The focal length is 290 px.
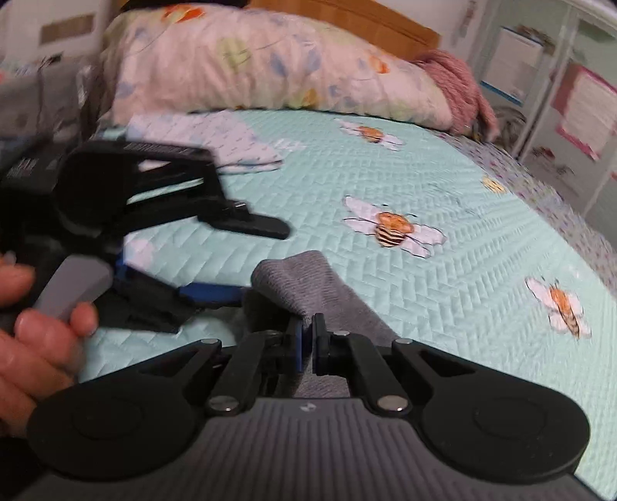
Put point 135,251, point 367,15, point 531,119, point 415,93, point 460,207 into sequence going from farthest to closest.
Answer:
point 531,119, point 367,15, point 415,93, point 460,207, point 135,251

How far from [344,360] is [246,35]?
634 mm

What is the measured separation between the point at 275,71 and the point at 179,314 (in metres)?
0.561

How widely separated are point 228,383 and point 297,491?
36 mm

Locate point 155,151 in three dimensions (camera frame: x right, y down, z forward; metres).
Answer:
(-0.066, -0.042, 0.105)

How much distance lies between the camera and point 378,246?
1.055ft

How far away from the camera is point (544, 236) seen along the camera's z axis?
52.2 centimetres

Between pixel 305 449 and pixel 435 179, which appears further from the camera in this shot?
pixel 435 179

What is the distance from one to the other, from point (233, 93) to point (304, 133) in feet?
0.570

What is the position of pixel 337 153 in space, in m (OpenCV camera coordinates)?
(0.049, -0.178, 0.500)

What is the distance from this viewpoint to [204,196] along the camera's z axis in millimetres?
124

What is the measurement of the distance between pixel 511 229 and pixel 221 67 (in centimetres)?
66.3

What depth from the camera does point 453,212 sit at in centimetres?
44.7

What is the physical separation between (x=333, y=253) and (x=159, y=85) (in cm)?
44.3

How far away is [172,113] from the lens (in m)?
0.455

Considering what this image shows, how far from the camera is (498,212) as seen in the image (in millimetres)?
517

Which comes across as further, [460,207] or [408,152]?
[408,152]

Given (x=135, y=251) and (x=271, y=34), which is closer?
(x=135, y=251)

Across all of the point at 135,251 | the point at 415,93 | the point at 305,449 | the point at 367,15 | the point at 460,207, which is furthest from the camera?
the point at 367,15

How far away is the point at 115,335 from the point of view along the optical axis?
6.54 inches

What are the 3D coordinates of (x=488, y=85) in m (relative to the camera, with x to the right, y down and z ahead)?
(1.490, -1.383, 1.764)

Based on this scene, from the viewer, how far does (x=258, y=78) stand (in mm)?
518

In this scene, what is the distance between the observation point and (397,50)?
1260 millimetres
